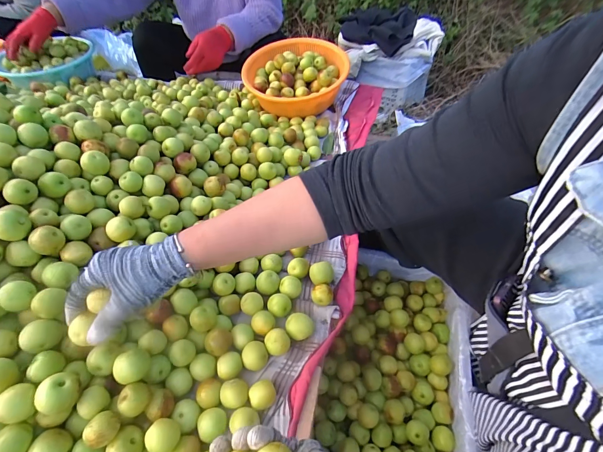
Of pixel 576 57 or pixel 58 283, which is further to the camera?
pixel 58 283

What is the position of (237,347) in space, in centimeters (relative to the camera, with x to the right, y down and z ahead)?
(-8.5, 16.1, 41.3)

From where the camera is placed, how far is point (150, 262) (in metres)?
0.305

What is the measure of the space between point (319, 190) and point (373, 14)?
1743 mm

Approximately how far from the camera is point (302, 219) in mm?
326

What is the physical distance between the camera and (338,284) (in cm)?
48.6

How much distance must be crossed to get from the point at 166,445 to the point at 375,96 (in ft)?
2.670

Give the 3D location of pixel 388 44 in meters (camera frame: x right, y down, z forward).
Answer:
(0.381, -0.797, 1.370)

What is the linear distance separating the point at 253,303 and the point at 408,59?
1411mm

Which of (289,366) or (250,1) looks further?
(250,1)

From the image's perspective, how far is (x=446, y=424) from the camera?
494mm

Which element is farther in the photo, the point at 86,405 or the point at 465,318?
the point at 465,318

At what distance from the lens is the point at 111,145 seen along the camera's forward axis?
50.8 cm

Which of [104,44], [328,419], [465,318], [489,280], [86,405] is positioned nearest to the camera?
[86,405]

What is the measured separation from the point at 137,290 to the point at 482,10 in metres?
2.281

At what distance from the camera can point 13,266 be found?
1.232 ft

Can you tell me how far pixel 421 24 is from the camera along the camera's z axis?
4.580 ft

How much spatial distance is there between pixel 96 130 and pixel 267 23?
700 mm

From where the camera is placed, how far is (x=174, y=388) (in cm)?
37.4

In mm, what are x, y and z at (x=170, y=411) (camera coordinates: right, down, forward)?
(-147, 208, 350)

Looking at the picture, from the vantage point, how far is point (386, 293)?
63.9 centimetres

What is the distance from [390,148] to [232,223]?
17.1 centimetres

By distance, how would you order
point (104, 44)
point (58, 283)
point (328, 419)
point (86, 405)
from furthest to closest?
1. point (104, 44)
2. point (328, 419)
3. point (58, 283)
4. point (86, 405)
